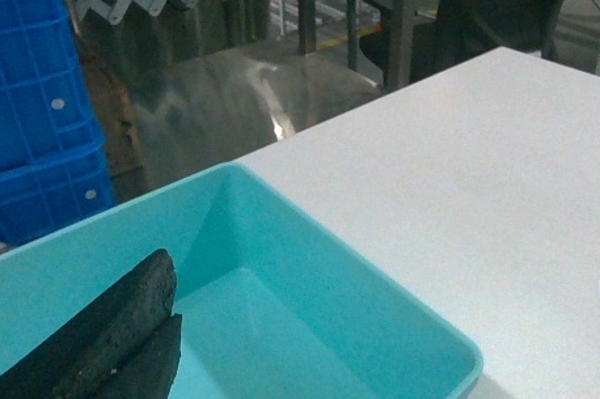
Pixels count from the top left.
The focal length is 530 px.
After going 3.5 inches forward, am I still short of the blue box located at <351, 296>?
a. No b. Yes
b

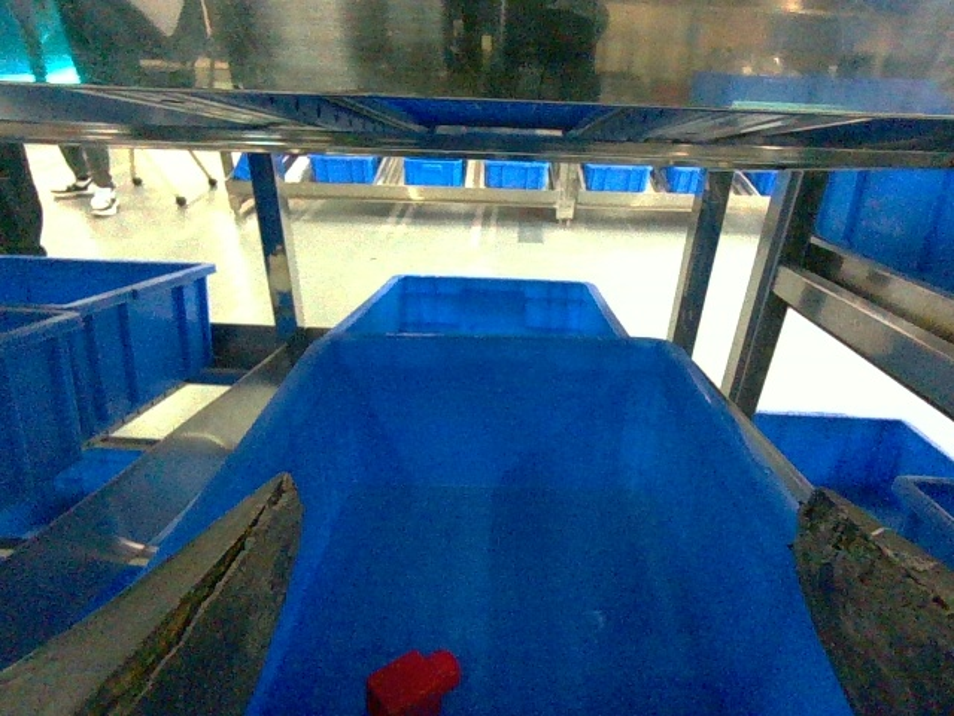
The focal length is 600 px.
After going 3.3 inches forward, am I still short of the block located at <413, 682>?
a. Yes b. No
a

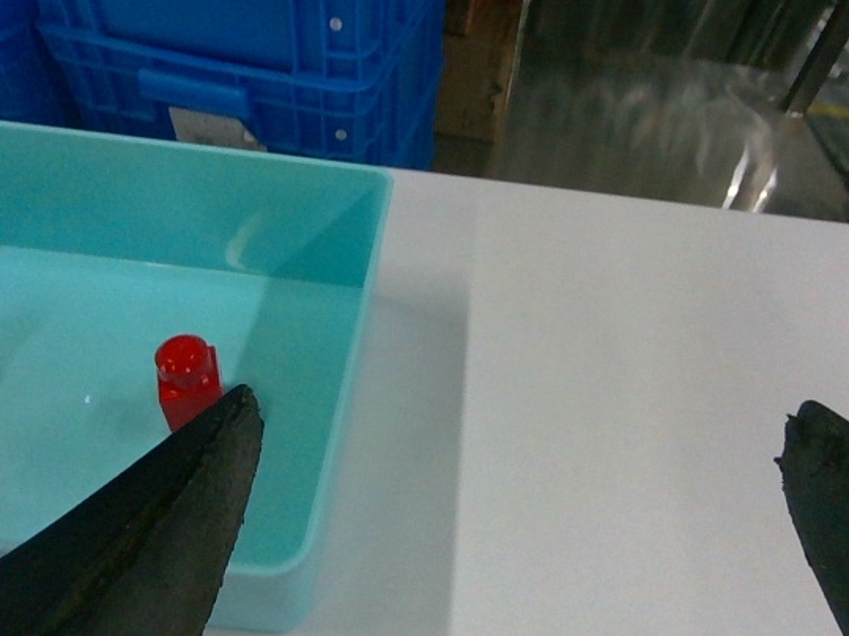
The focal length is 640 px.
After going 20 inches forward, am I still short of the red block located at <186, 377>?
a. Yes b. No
b

